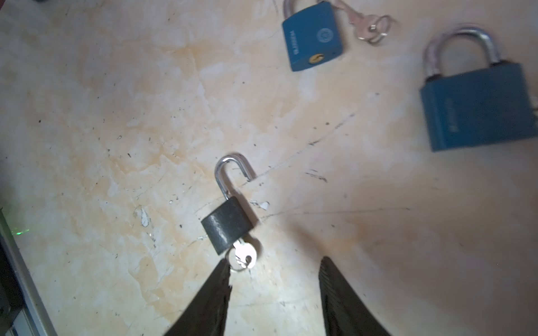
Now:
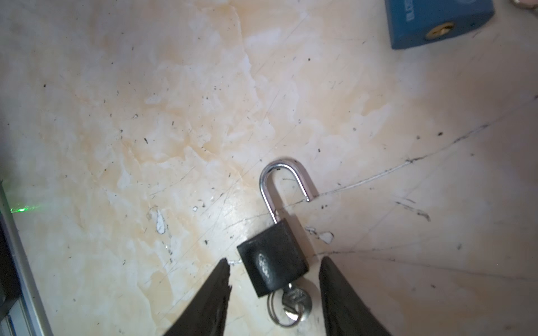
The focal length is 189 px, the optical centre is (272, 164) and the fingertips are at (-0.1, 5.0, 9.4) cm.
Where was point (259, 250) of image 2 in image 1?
[216, 220]
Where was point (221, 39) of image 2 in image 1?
[181, 72]
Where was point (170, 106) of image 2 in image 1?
[146, 126]
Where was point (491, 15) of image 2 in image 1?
[344, 46]
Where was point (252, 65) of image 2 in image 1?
[205, 90]
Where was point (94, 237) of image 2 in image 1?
[89, 241]
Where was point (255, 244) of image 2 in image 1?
[213, 216]
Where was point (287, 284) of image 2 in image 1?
[236, 240]
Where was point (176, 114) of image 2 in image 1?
[151, 132]
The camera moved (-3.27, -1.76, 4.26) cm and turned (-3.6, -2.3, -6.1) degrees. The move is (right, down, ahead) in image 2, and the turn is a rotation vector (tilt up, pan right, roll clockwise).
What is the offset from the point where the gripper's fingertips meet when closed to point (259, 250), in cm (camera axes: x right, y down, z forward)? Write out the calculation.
Match in image 1: (216, 220)
Lens distortion: small
Corrected for the turn = (216, 220) rotated by (3.6, 2.3, 6.1) degrees = (220, 201)
Parallax in y = 201 − 250 = -49 px
Pixels from centre = 201 − 164 = 37 px
Depth = (focal length × move down − pixels from centre × move ahead) / parallax = (189 × (-1.76) − 37 × 4.26) / (-49) = (-332.64 − 157.62) / (-49) = -490.26 / (-49) = 10.0 cm
Right of the camera ≈ -0.7 cm
Down from the camera ≈ 4.3 cm
Offset = (right, down, depth) − fingertips = (-0.7, 4.3, 10.0) − (-0.1, 5.0, 9.4) = (-0.6, -0.7, 0.6) cm
Would closing now pinch that exact spot? maybe
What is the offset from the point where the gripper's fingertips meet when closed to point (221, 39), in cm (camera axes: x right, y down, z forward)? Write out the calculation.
Match in image 1: (181, 72)
Lens distortion: small
Corrected for the turn = (181, 72) rotated by (3.6, 2.3, 6.1) degrees = (198, 50)
Parallax in x = 198 − 221 = -23 px
Pixels from centre = 198 − 272 = -74 px
Depth = (focal length × move right − pixels from centre × move ahead) / parallax = (189 × (-3.27) − (-74) × 4.26) / (-23) = (-618.03 − (-315.24)) / (-23) = -302.79 / (-23) = 13.2 cm
Right of the camera ≈ -3.6 cm
Down from the camera ≈ -8.2 cm
Offset = (right, down, depth) − fingertips = (-3.6, -8.2, 13.2) − (-0.1, 5.0, 9.4) = (-3.5, -13.2, 3.8) cm
Would closing now pinch that exact spot? no
